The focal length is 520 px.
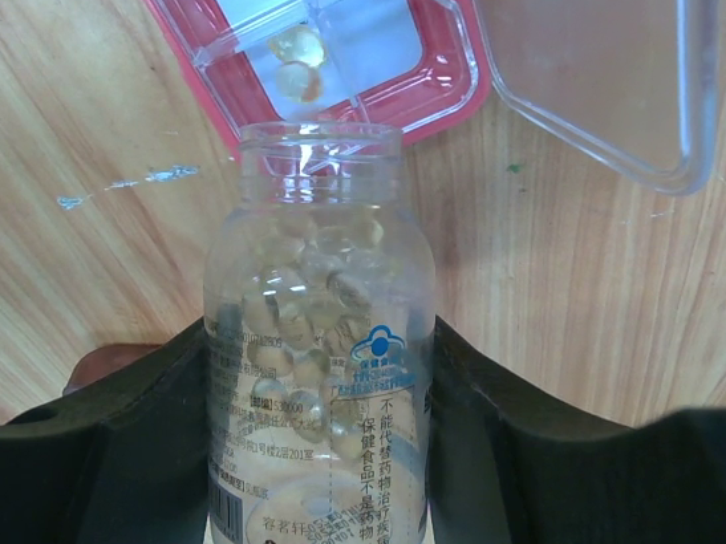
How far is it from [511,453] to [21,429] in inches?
2.37

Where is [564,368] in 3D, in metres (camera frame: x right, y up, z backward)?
(0.087, -0.041, -0.225)

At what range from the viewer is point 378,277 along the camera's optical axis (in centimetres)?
9.8

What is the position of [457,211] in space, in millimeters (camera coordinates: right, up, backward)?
(30, 20, -168)

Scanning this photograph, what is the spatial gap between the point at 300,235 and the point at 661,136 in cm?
6.2

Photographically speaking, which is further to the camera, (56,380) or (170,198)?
(56,380)

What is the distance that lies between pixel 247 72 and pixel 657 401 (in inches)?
9.32

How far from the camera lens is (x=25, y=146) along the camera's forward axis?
0.136m

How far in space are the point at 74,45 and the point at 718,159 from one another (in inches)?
7.57

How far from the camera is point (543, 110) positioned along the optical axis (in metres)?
0.110

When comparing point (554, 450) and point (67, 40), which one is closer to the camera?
point (554, 450)

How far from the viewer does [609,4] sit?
75 mm

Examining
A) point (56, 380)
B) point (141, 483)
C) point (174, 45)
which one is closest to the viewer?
point (141, 483)

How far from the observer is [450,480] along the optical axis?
99 mm

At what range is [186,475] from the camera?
0.102 meters

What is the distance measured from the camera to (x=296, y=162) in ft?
0.324

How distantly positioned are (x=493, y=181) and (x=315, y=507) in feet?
0.358

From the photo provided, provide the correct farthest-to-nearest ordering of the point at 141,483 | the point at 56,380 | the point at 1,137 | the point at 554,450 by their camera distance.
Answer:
1. the point at 56,380
2. the point at 1,137
3. the point at 141,483
4. the point at 554,450

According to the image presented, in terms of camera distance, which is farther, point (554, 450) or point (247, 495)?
point (247, 495)

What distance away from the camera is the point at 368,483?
99 mm

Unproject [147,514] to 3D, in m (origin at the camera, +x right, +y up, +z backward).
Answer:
(-0.035, -0.039, -0.083)

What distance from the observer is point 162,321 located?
0.182 metres

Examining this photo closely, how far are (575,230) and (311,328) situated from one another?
11.9 cm
